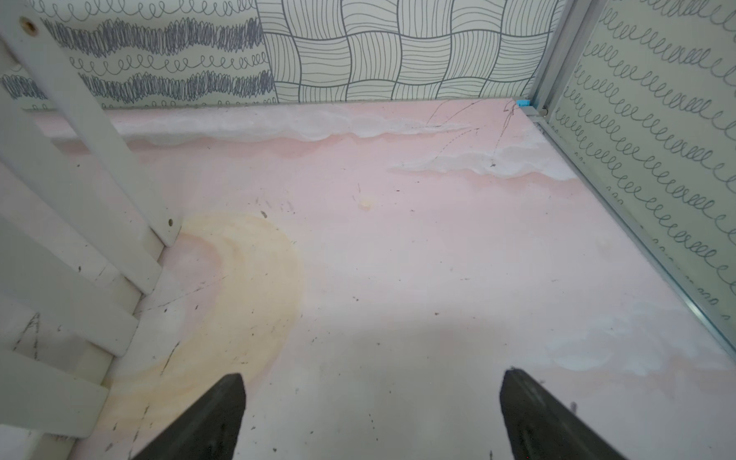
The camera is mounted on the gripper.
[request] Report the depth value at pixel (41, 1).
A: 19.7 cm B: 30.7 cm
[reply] B
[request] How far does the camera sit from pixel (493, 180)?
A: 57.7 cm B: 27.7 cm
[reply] B
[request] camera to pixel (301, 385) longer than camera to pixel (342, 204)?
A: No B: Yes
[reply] A
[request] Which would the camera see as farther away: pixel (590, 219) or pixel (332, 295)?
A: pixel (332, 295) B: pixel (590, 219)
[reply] B
